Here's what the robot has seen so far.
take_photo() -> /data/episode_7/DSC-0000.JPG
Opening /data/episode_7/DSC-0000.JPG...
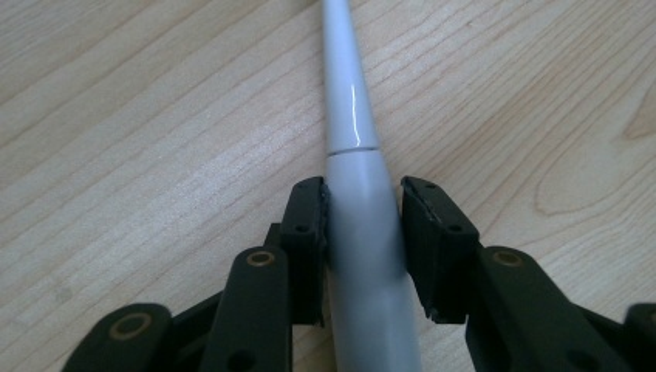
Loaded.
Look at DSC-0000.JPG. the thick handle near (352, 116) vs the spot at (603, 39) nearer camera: the thick handle near (352, 116)
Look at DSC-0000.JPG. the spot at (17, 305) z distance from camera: 4.2 inches
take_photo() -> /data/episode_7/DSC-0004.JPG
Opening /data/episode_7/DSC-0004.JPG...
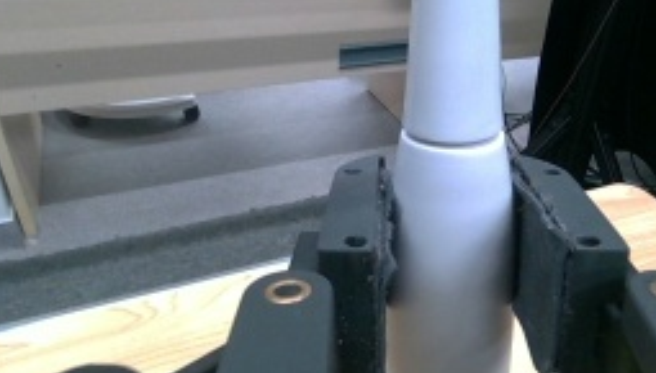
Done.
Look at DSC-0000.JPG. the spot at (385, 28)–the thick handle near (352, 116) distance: 1.8 inches
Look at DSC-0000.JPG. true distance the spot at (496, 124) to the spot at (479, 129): 0.3 inches
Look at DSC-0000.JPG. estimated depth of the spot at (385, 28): 4.5 inches
